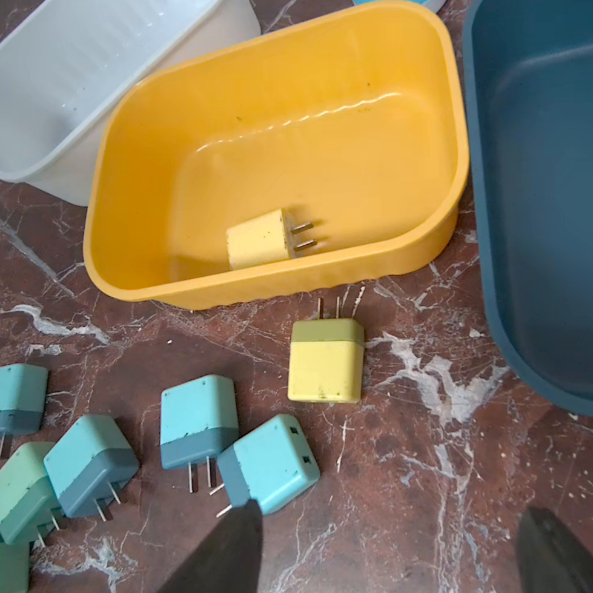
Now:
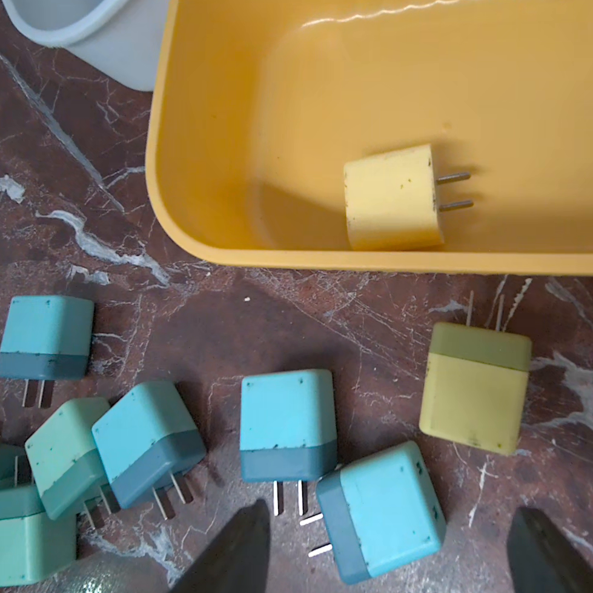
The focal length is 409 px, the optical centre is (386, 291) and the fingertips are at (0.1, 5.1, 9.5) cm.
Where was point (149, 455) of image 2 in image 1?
[90, 468]
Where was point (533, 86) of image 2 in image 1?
[351, 164]
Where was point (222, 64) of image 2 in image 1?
[142, 178]
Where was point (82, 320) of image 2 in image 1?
[38, 383]
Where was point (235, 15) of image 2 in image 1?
[150, 146]
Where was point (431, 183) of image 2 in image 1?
[282, 231]
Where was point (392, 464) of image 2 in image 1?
[269, 426]
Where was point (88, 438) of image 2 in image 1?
[40, 468]
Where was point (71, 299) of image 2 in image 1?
[28, 366]
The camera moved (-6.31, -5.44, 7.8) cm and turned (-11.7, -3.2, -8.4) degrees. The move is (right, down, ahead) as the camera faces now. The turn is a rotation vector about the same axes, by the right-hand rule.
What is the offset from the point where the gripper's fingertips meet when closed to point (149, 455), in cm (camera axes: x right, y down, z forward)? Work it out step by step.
Same point in image 1: (90, 468)
Lens distortion: small
Without the rotation = (90, 468) rotated by (11.7, 3.2, 8.4) degrees = (123, 333)
Disparity in y = 333 - 455 = -122 px
Pixels from centre = 333 - 291 = 42 px
Depth = (focal length × move down - pixels from centre × move ahead) / disparity = (409 × (-5.44) - 42 × 7.8) / (-122) = (-2224.96 - 327.6) / (-122) = -2552.56 / (-122) = 20.9 cm
Right of the camera ≈ -12.1 cm
Down from the camera ≈ 7.8 cm
Offset = (right, down, depth) - fingertips = (-12.1, 7.8, 20.9) - (0.1, 5.1, 9.5) = (-12.2, 2.7, 11.4) cm
Would closing now pinch that exact spot? no
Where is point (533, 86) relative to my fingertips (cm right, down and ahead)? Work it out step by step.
Same point in image 1: (351, 164)
Lens distortion: small
Without the rotation = (351, 164) rotated by (11.7, 3.2, 8.4) degrees = (399, 63)
Disparity in x = 399 - 533 = -134 px
Pixels from centre = 399 - 386 = 13 px
Depth = (focal length × move right - pixels from centre × move ahead) / disparity = (409 × (-6.31) - 13 × 7.8) / (-134) = (-2580.79 - 101.4) / (-134) = -2682.19 / (-134) = 20.0 cm
Right of the camera ≈ 7.2 cm
Down from the camera ≈ -9.4 cm
Offset = (right, down, depth) - fingertips = (7.2, -9.4, 20.0) - (0.1, 5.1, 9.5) = (7.1, -14.5, 10.5) cm
Would closing now pinch that exact spot? no
